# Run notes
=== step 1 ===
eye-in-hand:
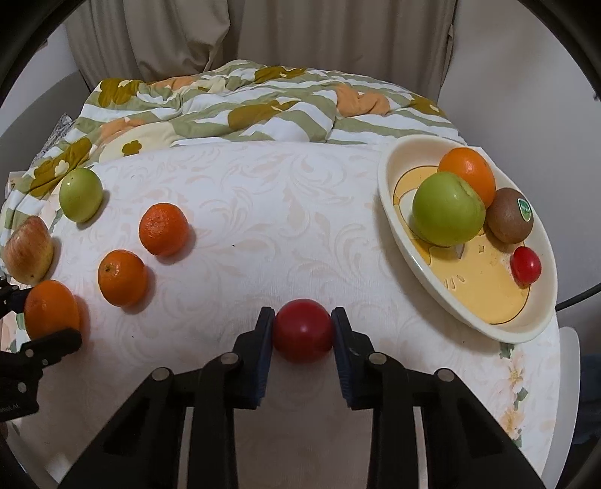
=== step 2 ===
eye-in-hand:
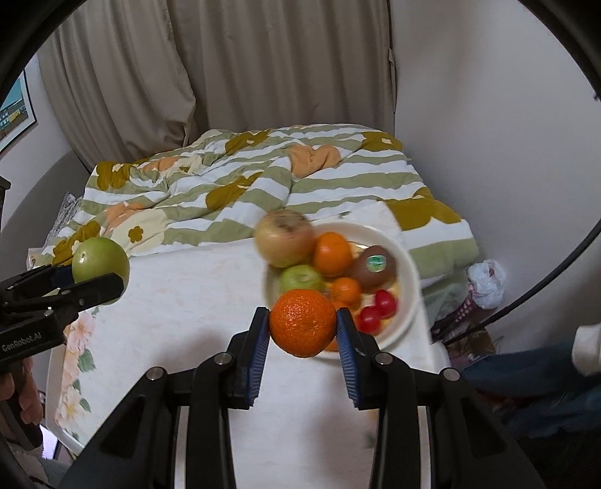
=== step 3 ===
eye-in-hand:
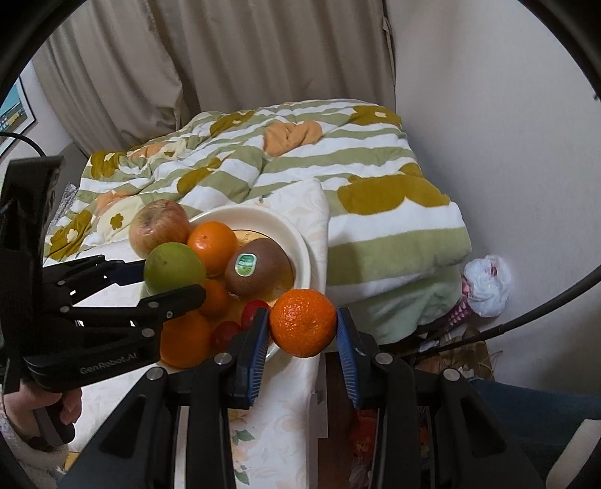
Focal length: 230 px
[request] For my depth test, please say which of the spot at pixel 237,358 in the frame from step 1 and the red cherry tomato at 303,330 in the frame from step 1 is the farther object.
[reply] The red cherry tomato at 303,330 in the frame from step 1 is the more distant one.
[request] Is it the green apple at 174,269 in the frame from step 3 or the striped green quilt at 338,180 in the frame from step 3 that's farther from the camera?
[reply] The striped green quilt sits farther back.
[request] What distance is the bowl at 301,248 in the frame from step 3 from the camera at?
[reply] The camera is 0.213 m from the bowl at 301,248 in the frame from step 3.
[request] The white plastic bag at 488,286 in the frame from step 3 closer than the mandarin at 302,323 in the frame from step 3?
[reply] No
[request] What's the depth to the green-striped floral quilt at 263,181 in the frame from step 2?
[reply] 0.709 m, roughly.
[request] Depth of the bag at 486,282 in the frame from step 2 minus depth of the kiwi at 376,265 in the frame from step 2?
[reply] by 0.274 m
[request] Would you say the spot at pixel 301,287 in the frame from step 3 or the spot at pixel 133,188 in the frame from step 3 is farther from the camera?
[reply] The spot at pixel 133,188 in the frame from step 3 is further.
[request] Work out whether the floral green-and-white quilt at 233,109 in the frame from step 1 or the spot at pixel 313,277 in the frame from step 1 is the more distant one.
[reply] Farther: the floral green-and-white quilt at 233,109 in the frame from step 1
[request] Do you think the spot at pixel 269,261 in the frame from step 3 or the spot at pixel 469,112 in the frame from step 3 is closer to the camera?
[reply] The spot at pixel 269,261 in the frame from step 3.
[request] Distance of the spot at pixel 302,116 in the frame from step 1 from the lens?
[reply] That's 0.468 m.
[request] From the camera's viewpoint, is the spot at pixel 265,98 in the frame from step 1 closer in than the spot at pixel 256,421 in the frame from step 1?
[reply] No
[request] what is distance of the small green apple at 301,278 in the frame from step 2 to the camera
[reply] Estimated at 0.260 m.
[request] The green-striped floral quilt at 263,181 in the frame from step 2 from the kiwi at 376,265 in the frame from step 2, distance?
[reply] About 0.552 m, straight-line.
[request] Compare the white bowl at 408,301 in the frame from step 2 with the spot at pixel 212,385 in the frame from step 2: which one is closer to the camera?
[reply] Going with the spot at pixel 212,385 in the frame from step 2.
